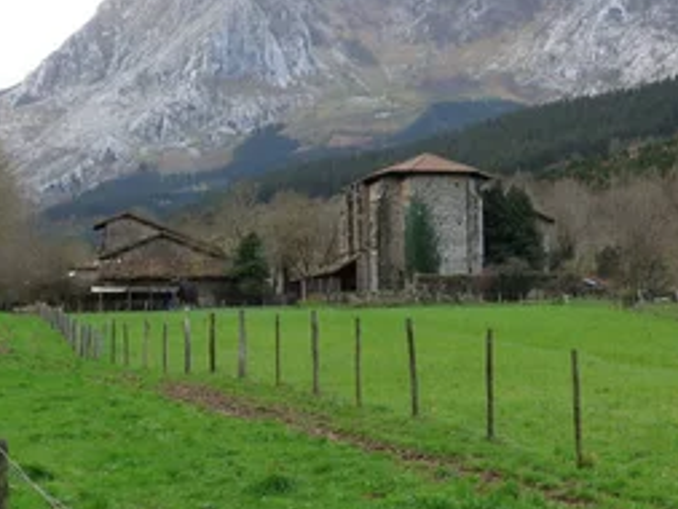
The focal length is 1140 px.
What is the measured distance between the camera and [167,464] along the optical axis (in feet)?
49.9

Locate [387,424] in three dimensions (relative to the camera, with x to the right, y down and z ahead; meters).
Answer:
(0.81, 2.83, 18.91)

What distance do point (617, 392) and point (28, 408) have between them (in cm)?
1272

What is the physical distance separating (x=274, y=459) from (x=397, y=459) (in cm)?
166

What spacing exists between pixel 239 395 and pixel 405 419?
5530mm

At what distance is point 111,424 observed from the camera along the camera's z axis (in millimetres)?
19158

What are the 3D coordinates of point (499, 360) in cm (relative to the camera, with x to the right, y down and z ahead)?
(502, 330, 3526)

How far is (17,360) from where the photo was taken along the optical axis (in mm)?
33825

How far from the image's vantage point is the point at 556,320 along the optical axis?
200 ft

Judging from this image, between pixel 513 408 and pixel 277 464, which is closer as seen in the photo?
pixel 277 464

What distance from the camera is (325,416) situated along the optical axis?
20207 mm

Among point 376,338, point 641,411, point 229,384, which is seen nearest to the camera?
point 641,411

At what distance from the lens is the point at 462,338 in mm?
45743

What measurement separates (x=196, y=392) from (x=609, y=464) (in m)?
11.2

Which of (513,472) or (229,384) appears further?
(229,384)

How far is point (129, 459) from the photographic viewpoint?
52.0 feet

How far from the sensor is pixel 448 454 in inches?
618

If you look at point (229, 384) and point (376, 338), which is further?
point (376, 338)

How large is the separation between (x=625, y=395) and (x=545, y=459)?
10.3m

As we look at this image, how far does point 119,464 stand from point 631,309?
6163 cm

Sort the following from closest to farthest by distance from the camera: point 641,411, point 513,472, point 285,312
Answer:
1. point 513,472
2. point 641,411
3. point 285,312

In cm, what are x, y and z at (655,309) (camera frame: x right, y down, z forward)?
(1989, 346, 7068)

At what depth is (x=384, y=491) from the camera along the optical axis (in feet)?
43.0
